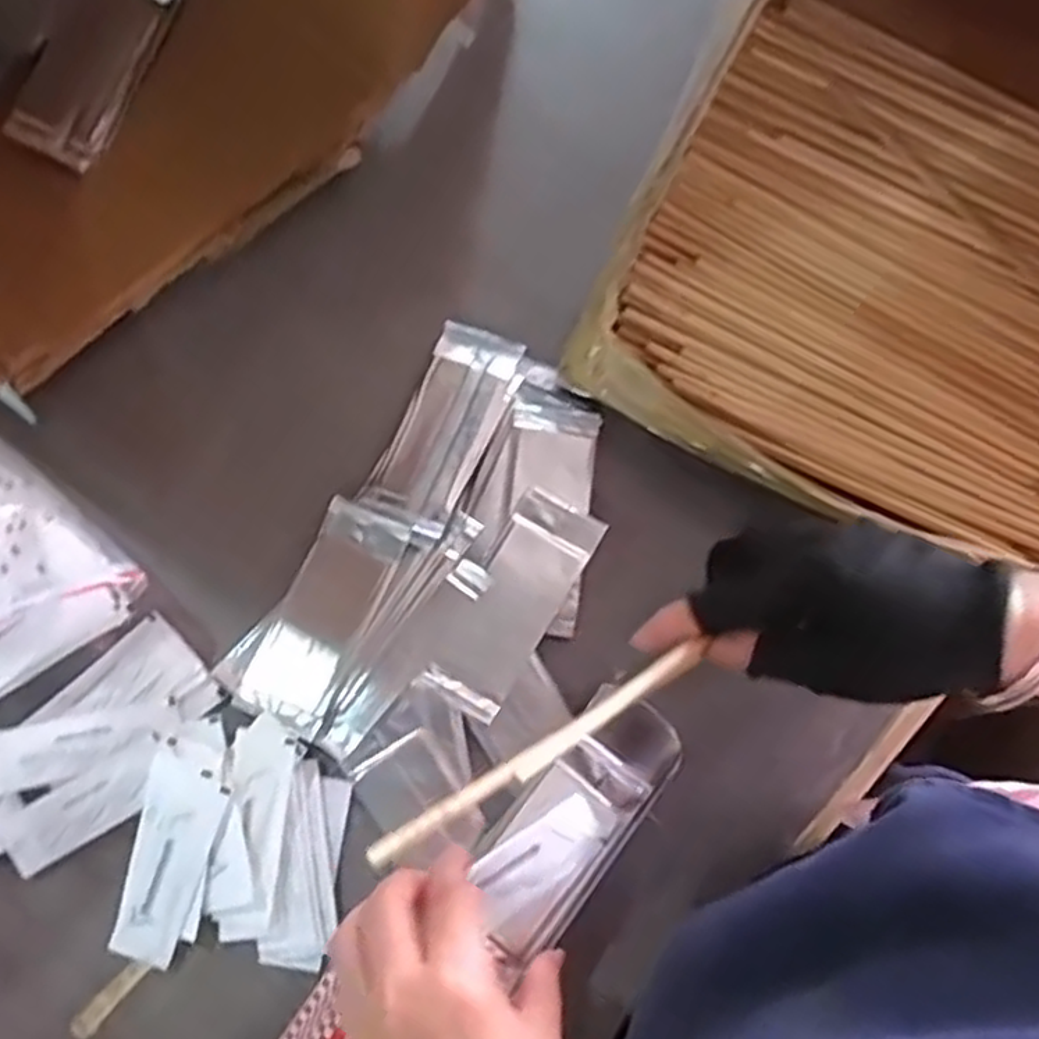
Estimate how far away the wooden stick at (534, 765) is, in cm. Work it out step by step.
Endpoints: (369, 864), (706, 645)
Real size ≈ 15.8 cm
Size in pixels = sqrt((706 - 369)^2 + (864 - 645)^2) = 402 px
Focal length ≈ 900 px
Depth = focal length * real size / size in pixels = 900 * 15.8 / 402 = 35.4 cm
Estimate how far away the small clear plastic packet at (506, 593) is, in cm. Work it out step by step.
Endpoints: (581, 512), (465, 714)
Real size ≈ 12.2 cm
Size in pixels = sqrt((581 - 465)^2 + (714 - 512)^2) = 233 px
Depth = focal length * real size / size in pixels = 900 * 12.2 / 233 = 47.1 cm
